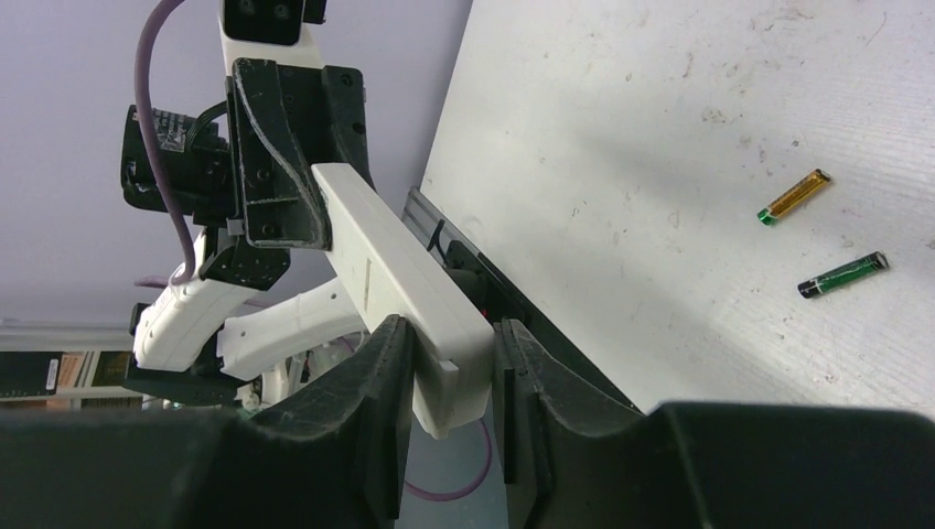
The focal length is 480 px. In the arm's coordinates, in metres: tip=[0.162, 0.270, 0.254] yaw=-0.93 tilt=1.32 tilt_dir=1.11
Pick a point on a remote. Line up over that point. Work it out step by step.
Remote: pixel (386, 259)
Spot straight below the gripper: (835, 333)
Gap right in the picture ≈ -0.018 m
Gap up in the picture ≈ 0.021 m
Picture right, in the arm's axes = (cos(yaw), sin(yaw)) = (cos(-0.93), sin(-0.93)) = (0.598, -0.802)
Picture up, in the arm's axes = (-sin(yaw), cos(yaw)) = (0.802, 0.598)
Move = gap right × picture right + gap up × picture up = -0.018 × (0.598, -0.802) + 0.021 × (0.802, 0.598) = (0.006, 0.027) m
Goal = tip + move = (0.162, 0.270) + (0.006, 0.027) = (0.168, 0.297) m
Distance to move = √(0.006² + 0.027²) = 0.028 m
Lined up already (within 0.02 m)? 0.028 ≥ 0.02, so no
